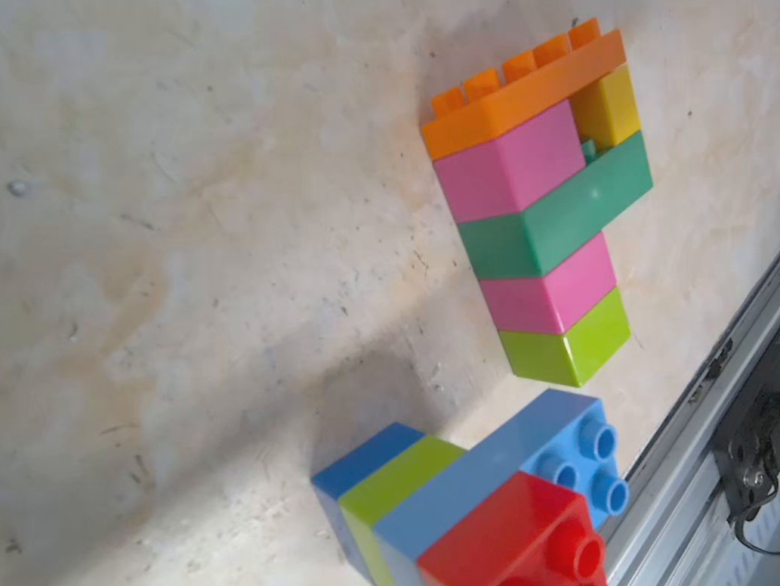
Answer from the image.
Along the viewing direction, how far away is the long orange studded plastic brick?
Answer: It's about 13.7 cm away.
Give an estimate of the overall length of the long orange studded plastic brick.
Answer: Looks like 6.6 cm.
Could you tell me whether the long orange studded plastic brick would fit into a gap 3 cm wide? Reply YES or NO.
Answer: YES
